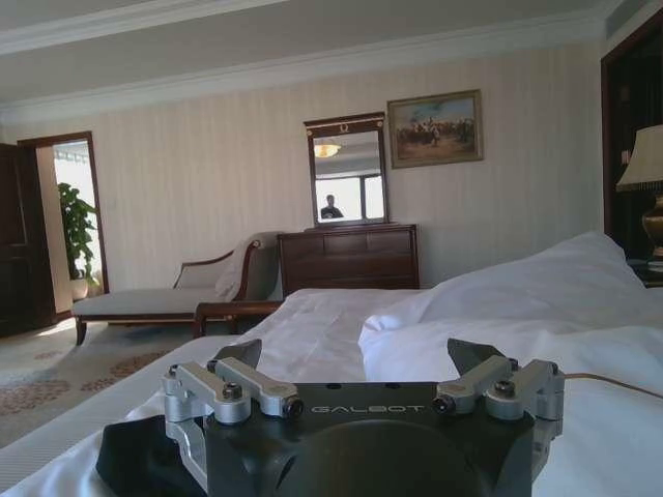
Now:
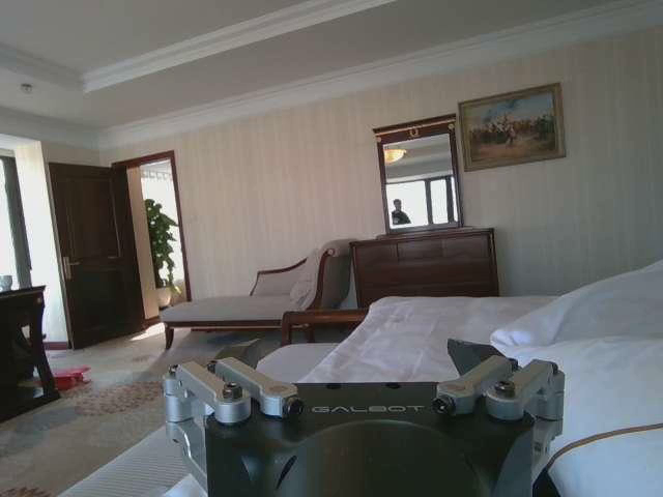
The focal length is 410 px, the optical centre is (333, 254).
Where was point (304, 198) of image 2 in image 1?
[232, 188]
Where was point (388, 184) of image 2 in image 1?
[318, 179]
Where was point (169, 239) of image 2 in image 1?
[87, 227]
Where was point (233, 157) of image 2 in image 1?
[158, 143]
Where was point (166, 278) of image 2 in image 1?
[83, 268]
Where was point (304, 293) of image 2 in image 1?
[228, 285]
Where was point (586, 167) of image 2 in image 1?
[501, 170]
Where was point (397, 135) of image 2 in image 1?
[327, 129]
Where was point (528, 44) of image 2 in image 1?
[453, 50]
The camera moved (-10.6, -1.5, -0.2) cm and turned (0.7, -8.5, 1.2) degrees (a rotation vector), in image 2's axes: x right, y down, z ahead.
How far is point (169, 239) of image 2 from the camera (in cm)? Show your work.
Match in image 1: (87, 227)
Lens distortion: small
Without the rotation = (87, 227) rotated by (-0.7, 8.5, -1.2) degrees = (163, 238)
Disparity in x = 163 − 169 = -6 px, too small to triangulate
Depth by eye ≈ 494.0 cm
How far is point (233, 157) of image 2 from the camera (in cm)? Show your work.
Match in image 1: (158, 143)
Lens distortion: small
Without the rotation = (158, 143) rotated by (-0.7, 8.5, -1.2) degrees = (224, 157)
Disparity in x = 224 − 233 = -9 px, too small to triangulate
Depth by eye ≈ 431.9 cm
